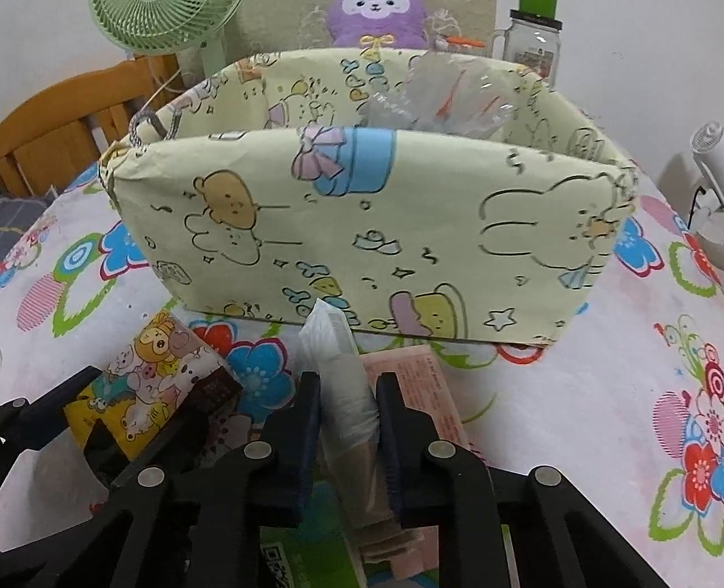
spatial distance the surface at (626, 381) to the surface at (381, 423):
14 cm
the surface at (327, 41) depth (from camera):
46 cm
the surface at (321, 28) distance from the surface at (233, 401):
57 cm
lens-to-surface at (321, 28) distance:
44 cm
farther from lens, the surface at (233, 401) or the surface at (211, 158):
the surface at (233, 401)
the surface at (327, 41) → the surface at (484, 339) length:
54 cm
camera range to the surface at (381, 423):
10 cm
